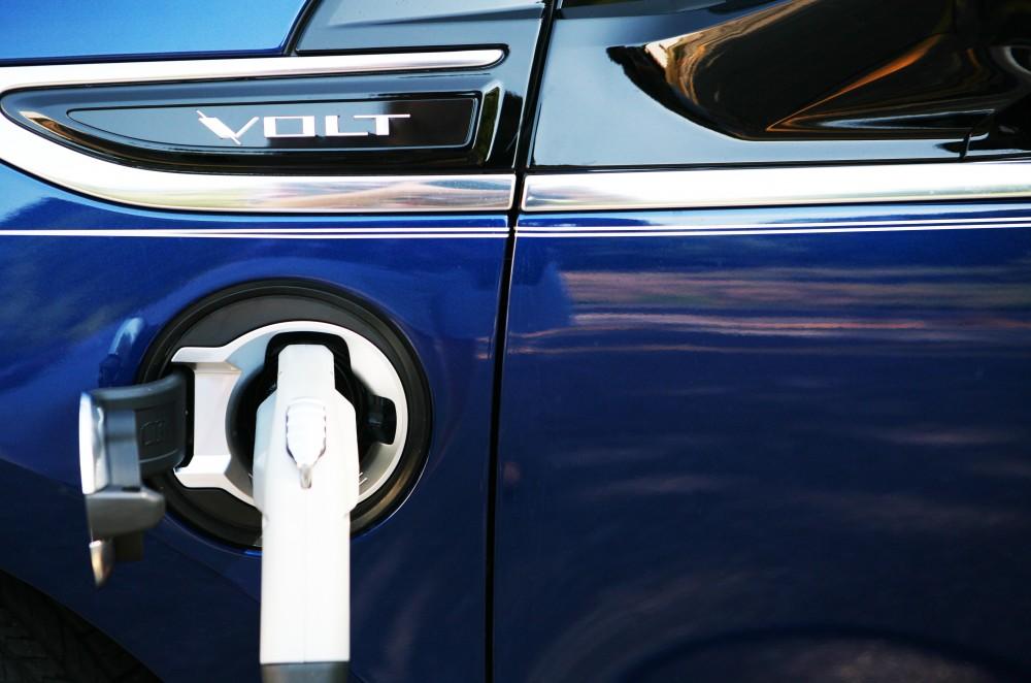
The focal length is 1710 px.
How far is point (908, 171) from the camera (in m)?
1.054
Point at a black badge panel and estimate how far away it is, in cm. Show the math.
Location: (291, 125)
Endpoints: (71, 119), (473, 125)
Size in the image = √((473 - 71)² + (125 - 119)²) = 402 px
Actual size ≈ 24.2 cm
Depth = focal length · actual size / size in the image = 1710 · 24.2 / 402 = 102.9 cm
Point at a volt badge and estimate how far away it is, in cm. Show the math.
Location: (304, 126)
Endpoints: (205, 126), (409, 118)
Size in the image = √((409 - 205)² + (126 - 118)²) = 204 px
Actual size ≈ 12.3 cm
Depth = focal length · actual size / size in the image = 1710 · 12.3 / 204 = 103.1 cm
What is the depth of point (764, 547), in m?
1.070
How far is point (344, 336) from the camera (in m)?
1.047
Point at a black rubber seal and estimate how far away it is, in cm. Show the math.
Location: (265, 313)
Endpoints: (139, 381), (424, 375)
Size in the image = √((424 - 139)² + (381 - 375)²) = 285 px
Actual size ≈ 17.4 cm
Depth = focal length · actual size / size in the image = 1710 · 17.4 / 285 = 104.4 cm
